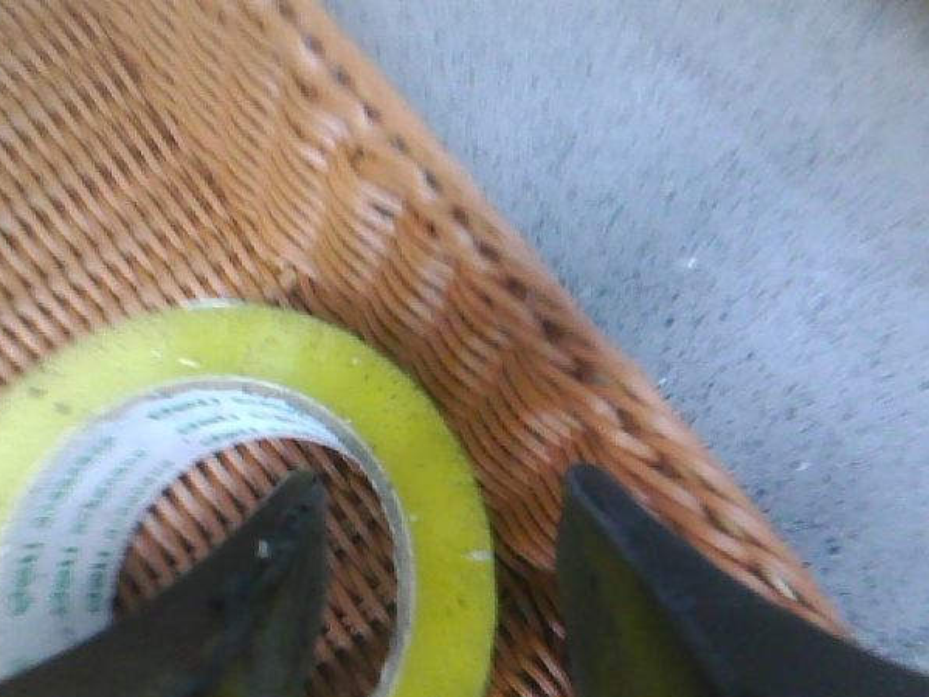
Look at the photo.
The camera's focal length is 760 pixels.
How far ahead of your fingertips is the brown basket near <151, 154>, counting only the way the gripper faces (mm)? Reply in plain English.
Projected onto the approach axis, the distance from the fingertips to the brown basket near <151, 154> comes to 136 millimetres.
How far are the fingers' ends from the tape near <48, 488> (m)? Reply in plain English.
The gap between the jaw tips and the tape near <48, 488> is about 0.085 metres.
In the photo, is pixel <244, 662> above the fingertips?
Nope.
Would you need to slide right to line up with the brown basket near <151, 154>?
Nope.
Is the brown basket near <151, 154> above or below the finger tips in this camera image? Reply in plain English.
The brown basket near <151, 154> appears above the finger tips in the camera image.
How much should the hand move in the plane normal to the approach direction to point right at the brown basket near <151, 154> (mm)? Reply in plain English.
The sideways and vertical offset from the gripper's axis to the brown basket near <151, 154> is 82 millimetres left and 44 millimetres up.
